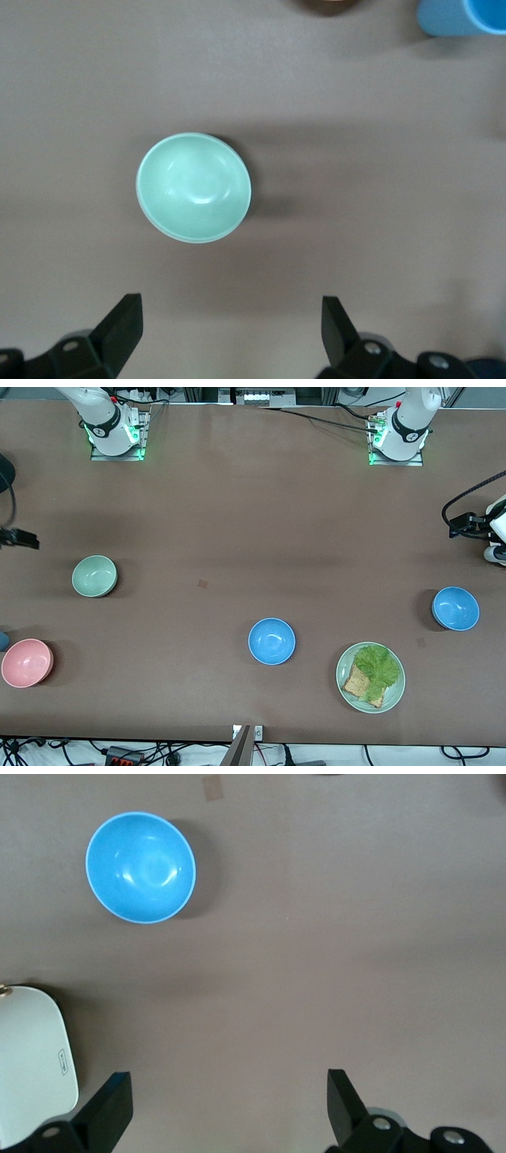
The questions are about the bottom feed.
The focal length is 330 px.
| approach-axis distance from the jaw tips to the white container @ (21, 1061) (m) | 0.245 |
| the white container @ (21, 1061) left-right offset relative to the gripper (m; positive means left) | 0.283 |
